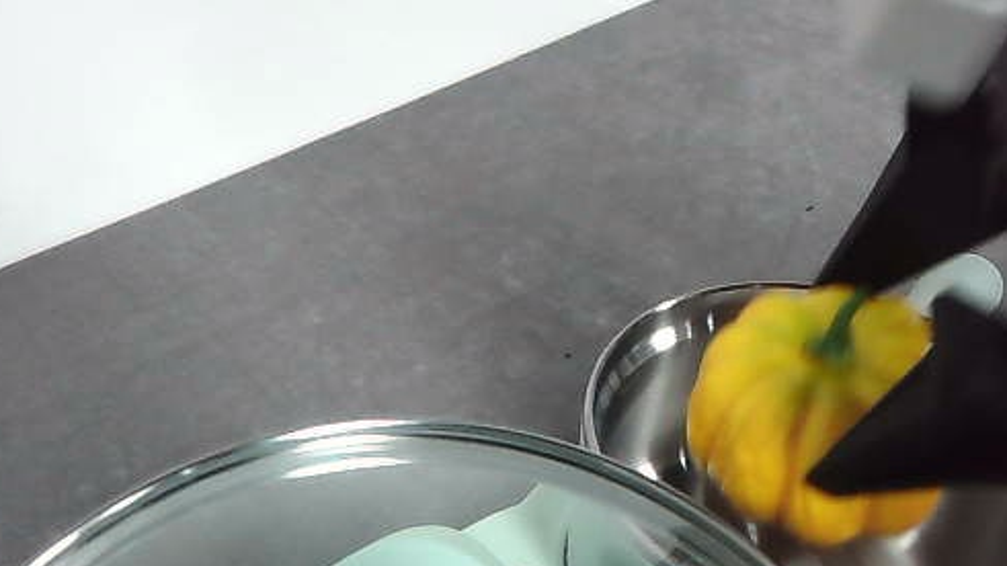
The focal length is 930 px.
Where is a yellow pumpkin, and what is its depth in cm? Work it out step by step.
Pixel: (802, 361)
Endpoints: (804, 291), (817, 543)
Size in pixels = sqrt((817 - 804)^2 + (543 - 291)^2) = 252 px
Physical size: about 7.7 cm
Depth = focal length * physical size / size in pixels = 930 * 7.7 / 252 = 28.4 cm
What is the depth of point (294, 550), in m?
0.17
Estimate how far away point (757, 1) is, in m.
0.83
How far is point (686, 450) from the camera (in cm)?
33.5
